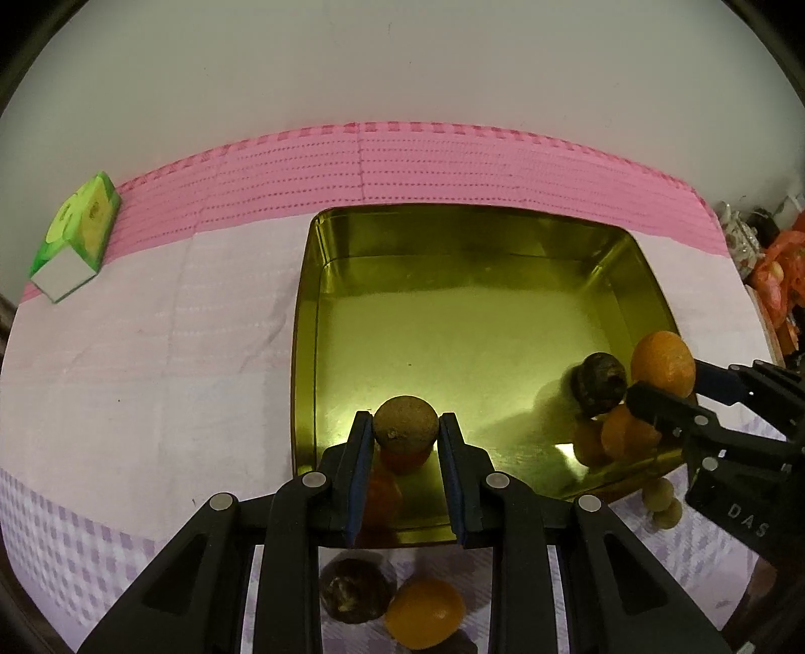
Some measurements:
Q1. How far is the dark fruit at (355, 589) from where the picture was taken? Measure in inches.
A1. Looks like 4.3 inches.

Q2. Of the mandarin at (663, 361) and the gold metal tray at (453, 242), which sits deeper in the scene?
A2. The gold metal tray is further.

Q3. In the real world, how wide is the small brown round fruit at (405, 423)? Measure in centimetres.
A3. It measures about 2.4 centimetres.

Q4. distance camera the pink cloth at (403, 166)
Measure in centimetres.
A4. About 26.5 centimetres from the camera.

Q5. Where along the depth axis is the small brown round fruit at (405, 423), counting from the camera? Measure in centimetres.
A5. Roughly 11.1 centimetres from the viewpoint.

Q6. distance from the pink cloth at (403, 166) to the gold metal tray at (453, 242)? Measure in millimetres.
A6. They're about 120 millimetres apart.

